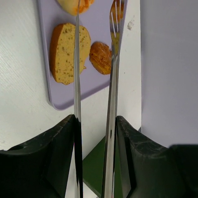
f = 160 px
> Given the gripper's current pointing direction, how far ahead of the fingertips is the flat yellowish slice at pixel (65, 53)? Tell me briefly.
Close to 15.8 centimetres.
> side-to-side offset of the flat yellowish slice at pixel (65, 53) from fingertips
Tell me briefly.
It comes to 5.8 centimetres left.
